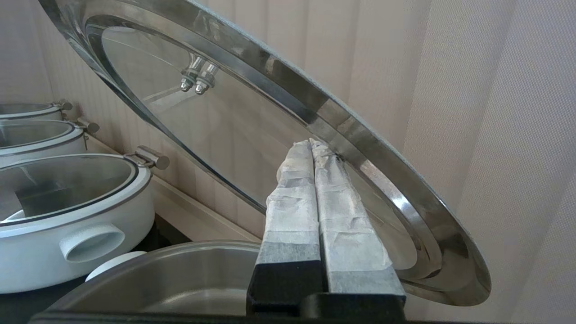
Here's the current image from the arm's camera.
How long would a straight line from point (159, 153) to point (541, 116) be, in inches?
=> 26 in.
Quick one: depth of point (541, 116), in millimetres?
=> 237 mm.
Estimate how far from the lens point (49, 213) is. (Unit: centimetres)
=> 42 cm.
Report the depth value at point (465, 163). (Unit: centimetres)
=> 28 cm.
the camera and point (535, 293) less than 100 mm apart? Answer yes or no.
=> No.
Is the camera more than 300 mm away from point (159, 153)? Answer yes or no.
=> Yes.
